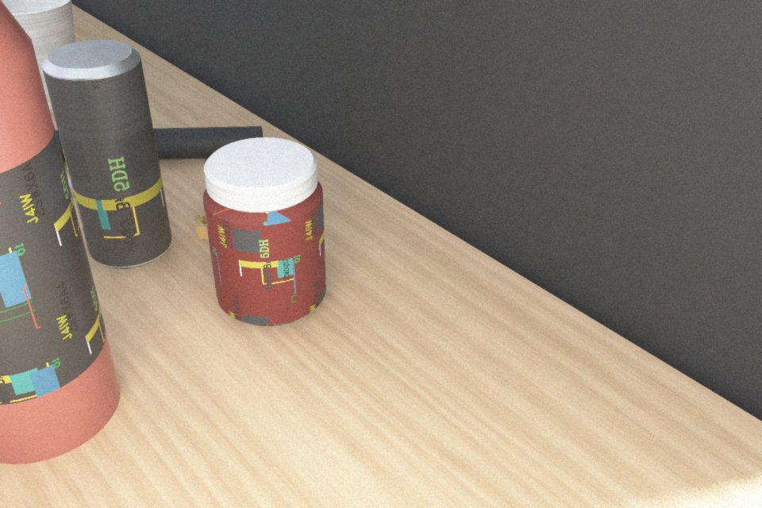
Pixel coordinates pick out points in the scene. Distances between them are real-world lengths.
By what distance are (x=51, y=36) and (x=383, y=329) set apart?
0.410 metres

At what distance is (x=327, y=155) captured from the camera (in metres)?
0.636

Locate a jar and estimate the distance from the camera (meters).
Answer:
(265, 230), 0.397 meters

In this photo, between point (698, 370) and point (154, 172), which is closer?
point (698, 370)

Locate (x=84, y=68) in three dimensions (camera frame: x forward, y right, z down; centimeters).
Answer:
(40.9, -16.0, -10.0)

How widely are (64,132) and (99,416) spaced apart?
16.5cm

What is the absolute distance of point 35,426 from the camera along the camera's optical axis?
34.9cm

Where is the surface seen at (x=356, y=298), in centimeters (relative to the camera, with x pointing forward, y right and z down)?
(46.5, -1.5, 2.7)

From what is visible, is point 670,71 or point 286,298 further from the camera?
point 286,298

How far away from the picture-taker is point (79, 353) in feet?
1.142

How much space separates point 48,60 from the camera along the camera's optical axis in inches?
16.43

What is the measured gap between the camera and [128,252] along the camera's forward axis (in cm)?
47.5

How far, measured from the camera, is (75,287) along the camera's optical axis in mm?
336

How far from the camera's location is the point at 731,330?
15.71 inches

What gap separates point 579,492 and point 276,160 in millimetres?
227

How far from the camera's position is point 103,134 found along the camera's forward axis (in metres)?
0.428

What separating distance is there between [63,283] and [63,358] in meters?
0.037
